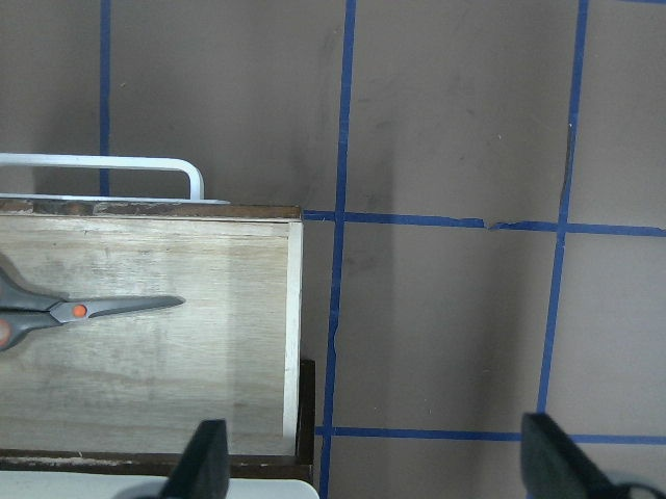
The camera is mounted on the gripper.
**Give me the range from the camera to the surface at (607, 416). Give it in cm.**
54.7 cm

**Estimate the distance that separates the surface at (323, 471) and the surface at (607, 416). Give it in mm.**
328 mm

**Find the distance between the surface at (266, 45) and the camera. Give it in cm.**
48.2 cm

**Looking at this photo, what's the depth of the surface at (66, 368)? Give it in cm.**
39.4 cm

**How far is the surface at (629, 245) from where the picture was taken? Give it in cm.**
52.1 cm

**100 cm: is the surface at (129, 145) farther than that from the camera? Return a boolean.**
false

